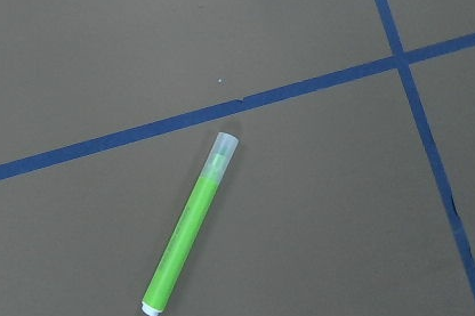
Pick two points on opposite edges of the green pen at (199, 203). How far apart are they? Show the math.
True size ≈ 13.4 cm
Edges: (148, 314), (231, 134)
Size in pixels = √((231 − 148)² + (314 − 134)²) = 198 px
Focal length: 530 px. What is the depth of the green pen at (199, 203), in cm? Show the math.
Distance from the camera = focal length × true size / size in pixels = 530 × 13.4 / 198 = 35.9 cm
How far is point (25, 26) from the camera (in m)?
0.382
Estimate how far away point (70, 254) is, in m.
0.365
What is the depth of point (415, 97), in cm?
41.4
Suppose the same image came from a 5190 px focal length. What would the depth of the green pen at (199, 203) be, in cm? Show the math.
Distance from the camera = focal length × true size / size in pixels = 5190 × 13.4 / 198 = 351.2 cm
